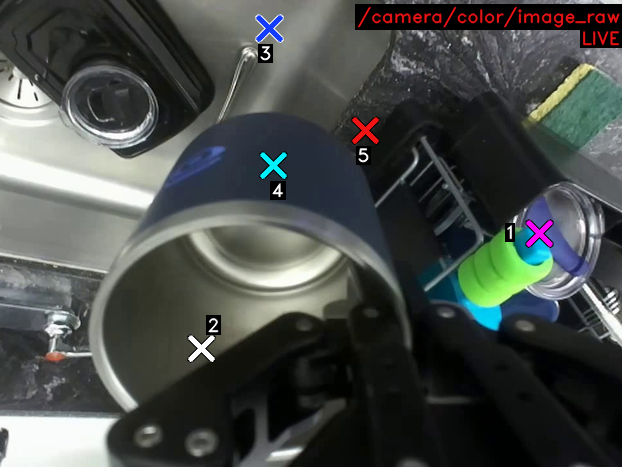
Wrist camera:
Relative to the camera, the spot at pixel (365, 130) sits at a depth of 461 mm.
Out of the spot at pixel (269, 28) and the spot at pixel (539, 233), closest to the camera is the spot at pixel (539, 233).
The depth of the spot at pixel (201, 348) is 186 mm.
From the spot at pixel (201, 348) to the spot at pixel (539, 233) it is 221 mm.
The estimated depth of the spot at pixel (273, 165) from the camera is 142 mm.
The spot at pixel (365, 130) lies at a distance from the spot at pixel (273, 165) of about 334 mm.
